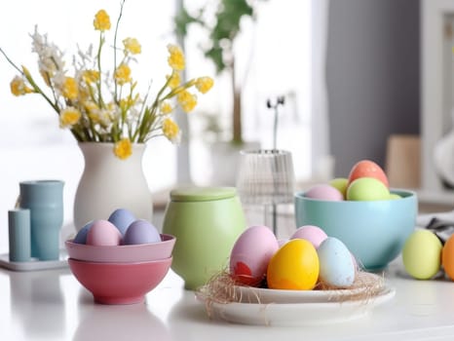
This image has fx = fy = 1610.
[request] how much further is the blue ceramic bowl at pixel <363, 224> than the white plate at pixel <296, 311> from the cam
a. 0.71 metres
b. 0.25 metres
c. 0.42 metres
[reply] b. 0.25 metres
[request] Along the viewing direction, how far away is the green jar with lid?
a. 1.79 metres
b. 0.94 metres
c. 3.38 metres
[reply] a. 1.79 metres
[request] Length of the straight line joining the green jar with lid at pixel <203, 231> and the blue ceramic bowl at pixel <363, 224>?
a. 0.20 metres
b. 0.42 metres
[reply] a. 0.20 metres
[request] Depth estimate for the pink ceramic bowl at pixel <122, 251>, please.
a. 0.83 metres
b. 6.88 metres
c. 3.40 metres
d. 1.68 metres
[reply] d. 1.68 metres
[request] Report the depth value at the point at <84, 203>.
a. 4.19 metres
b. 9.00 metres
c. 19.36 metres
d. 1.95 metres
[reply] d. 1.95 metres
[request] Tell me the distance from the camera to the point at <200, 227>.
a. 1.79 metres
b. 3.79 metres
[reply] a. 1.79 metres
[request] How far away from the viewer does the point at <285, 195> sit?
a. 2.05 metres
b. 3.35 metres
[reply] a. 2.05 metres
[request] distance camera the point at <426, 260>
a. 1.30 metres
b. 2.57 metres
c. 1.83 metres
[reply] c. 1.83 metres
